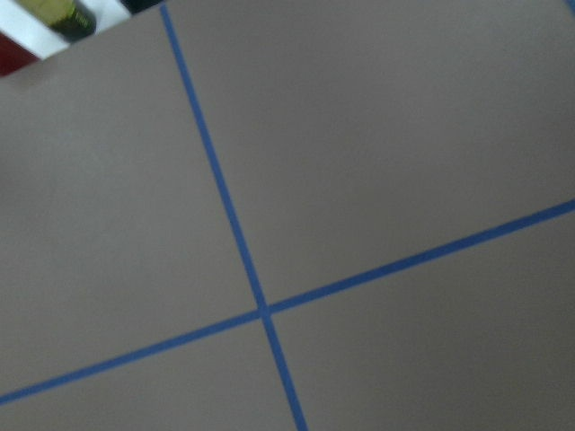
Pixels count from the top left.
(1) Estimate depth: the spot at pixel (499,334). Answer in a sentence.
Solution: From where the picture was taken, the spot at pixel (499,334) is about 37.8 centimetres away.
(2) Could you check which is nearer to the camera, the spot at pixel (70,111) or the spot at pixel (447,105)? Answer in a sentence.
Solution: In the depth comparison of the spot at pixel (70,111) and the spot at pixel (447,105), the closer one is the spot at pixel (447,105).
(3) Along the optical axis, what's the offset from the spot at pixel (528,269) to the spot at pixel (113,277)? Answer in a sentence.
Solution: The spot at pixel (113,277) sits deeper in the scene than the spot at pixel (528,269), by 8.8 centimetres.
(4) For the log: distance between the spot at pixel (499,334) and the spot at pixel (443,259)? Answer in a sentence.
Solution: The distance of the spot at pixel (499,334) from the spot at pixel (443,259) is about 8.2 centimetres.
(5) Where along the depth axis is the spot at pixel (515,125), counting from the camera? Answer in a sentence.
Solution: The spot at pixel (515,125) has a depth from the camera of 41.4 centimetres.
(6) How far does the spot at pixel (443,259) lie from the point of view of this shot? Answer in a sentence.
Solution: From the look of it, the spot at pixel (443,259) is 40.1 centimetres from the camera.
